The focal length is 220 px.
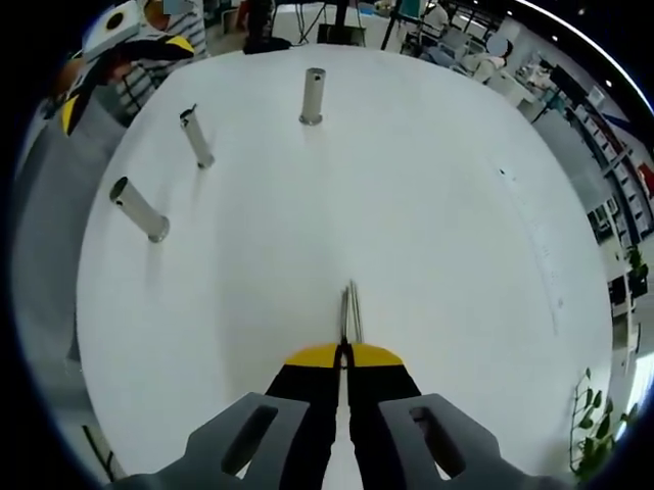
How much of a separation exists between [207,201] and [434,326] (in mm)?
211

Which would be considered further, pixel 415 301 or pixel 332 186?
pixel 332 186

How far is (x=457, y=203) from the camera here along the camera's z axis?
7.87 inches

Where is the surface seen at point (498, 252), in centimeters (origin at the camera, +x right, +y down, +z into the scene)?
(17.2, 0.4, 18.7)

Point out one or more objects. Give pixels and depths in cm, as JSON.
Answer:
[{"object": "thin cotter pin", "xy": [347, 315], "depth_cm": 14.3}]

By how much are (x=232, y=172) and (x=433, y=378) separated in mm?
243

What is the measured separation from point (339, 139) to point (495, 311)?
23.4cm

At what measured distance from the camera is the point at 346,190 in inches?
7.17

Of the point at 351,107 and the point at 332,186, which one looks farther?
the point at 351,107

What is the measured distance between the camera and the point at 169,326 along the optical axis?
0.117 m

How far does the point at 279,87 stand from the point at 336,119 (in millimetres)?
120

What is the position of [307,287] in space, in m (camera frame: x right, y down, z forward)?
(-0.021, 0.026, 0.146)

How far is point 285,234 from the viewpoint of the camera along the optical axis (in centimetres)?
15.8

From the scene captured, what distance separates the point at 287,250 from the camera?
0.505 feet

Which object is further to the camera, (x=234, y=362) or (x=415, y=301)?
(x=415, y=301)

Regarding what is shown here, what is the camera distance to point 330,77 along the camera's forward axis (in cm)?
27.2

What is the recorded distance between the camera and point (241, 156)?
181mm

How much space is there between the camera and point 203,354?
0.379 ft
